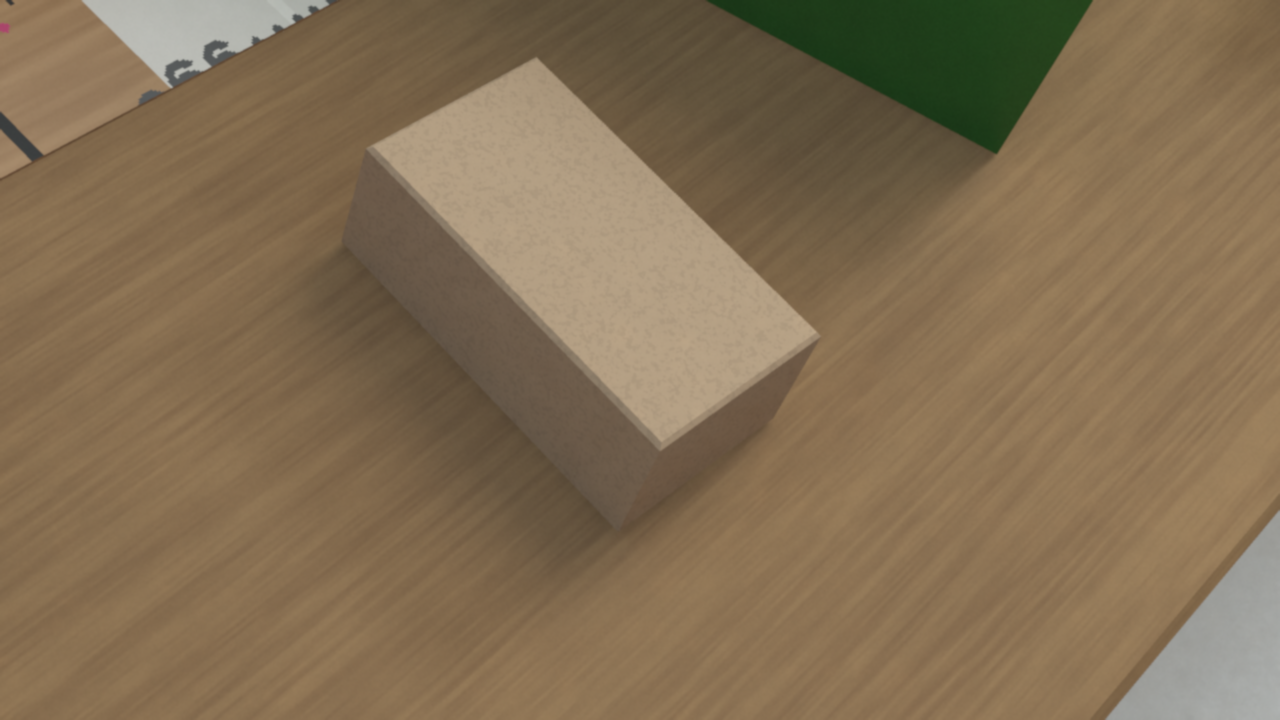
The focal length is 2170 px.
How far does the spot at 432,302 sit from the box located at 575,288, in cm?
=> approx. 2.7 centimetres
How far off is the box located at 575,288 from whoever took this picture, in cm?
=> approx. 33.9 centimetres
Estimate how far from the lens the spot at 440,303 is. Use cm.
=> approx. 35.1 centimetres
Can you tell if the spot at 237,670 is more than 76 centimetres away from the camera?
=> no
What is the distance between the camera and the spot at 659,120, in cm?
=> approx. 40.1 centimetres
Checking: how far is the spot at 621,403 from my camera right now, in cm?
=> approx. 32.9 centimetres
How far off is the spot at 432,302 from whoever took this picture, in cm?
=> approx. 35.3 centimetres
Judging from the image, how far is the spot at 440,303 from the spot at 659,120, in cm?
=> approx. 7.1 centimetres
